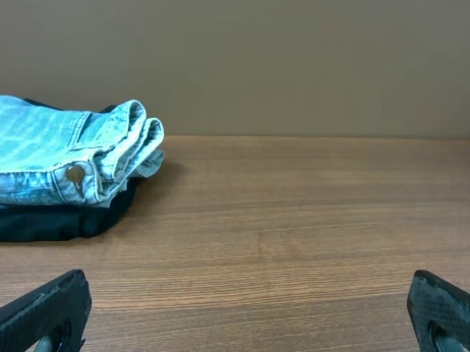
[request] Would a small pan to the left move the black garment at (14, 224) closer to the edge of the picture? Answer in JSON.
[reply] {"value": "no"}
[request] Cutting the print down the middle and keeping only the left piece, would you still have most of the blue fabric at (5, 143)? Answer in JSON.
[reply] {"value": "yes"}
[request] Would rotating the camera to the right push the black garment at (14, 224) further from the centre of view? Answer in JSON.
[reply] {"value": "yes"}
